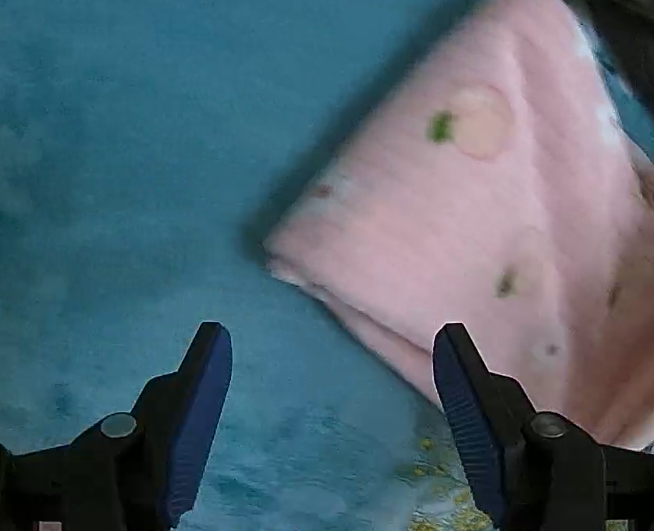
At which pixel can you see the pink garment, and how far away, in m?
[495,214], 0.255 m

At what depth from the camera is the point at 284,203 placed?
0.270 m

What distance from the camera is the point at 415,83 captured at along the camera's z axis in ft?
0.782

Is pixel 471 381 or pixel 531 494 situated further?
pixel 471 381

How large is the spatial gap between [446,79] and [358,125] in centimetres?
6.1

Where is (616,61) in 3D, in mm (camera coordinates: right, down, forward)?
(237, -157, 312)

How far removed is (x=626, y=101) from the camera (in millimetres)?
322

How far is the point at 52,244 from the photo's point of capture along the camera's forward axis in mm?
239

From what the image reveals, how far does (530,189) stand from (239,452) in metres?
0.243

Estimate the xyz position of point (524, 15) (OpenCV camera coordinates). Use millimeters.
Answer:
(111, -136, 226)

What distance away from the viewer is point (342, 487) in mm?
326

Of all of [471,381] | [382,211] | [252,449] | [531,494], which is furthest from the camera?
[252,449]

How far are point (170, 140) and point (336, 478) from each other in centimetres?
25.1

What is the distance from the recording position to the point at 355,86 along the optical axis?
0.872ft

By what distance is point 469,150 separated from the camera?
239mm

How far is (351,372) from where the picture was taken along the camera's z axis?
30.6 centimetres

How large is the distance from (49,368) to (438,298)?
0.761 feet

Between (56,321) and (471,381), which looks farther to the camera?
(56,321)
